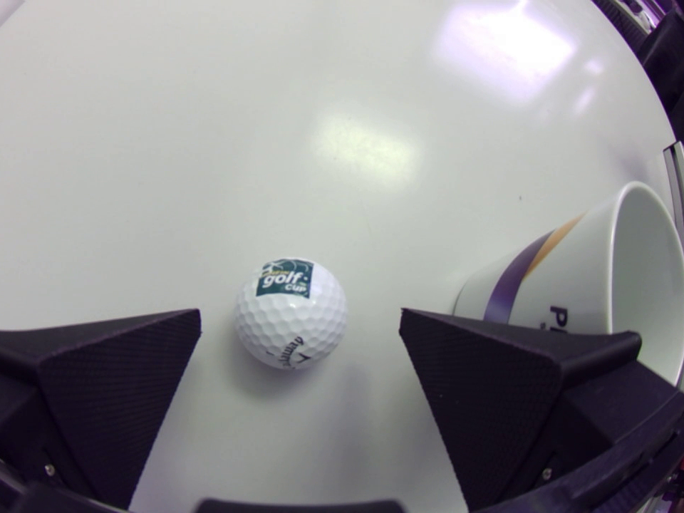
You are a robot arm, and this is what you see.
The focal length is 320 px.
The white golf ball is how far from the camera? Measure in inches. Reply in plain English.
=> The white golf ball sits about 4.1 inches away.
